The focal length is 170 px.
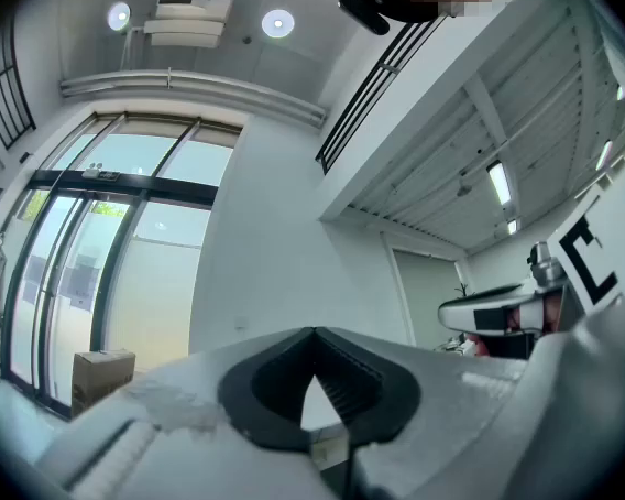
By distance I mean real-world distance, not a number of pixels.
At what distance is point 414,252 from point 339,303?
225.5 cm

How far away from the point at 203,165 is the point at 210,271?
174.4cm

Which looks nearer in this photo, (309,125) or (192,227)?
(192,227)

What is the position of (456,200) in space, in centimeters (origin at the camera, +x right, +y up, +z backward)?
(233.7, 77.4, -214.1)

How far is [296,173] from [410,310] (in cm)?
266.6

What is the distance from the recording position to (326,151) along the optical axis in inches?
93.23

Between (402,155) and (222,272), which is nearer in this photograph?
(222,272)

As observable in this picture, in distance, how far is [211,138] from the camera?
2340mm

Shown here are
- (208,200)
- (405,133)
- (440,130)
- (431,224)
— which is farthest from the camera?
(431,224)

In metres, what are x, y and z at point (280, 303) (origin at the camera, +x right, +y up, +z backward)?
(-0.273, -0.454, -1.357)

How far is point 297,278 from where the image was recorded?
5.017 feet

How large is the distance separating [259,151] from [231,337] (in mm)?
2295

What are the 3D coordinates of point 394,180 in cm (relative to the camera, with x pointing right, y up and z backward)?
(99.7, 84.1, -179.6)

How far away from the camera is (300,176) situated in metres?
2.20

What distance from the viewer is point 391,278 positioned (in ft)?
6.98

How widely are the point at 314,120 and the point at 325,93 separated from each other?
0.59m

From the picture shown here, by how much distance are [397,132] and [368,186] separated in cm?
87.0

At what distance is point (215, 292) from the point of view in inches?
45.68

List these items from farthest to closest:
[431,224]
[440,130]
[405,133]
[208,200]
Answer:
[431,224] > [208,200] > [440,130] > [405,133]

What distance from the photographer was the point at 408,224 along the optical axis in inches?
106.52

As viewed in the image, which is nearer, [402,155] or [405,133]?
[405,133]

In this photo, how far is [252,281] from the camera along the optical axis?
1334 mm

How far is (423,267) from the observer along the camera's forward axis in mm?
2986
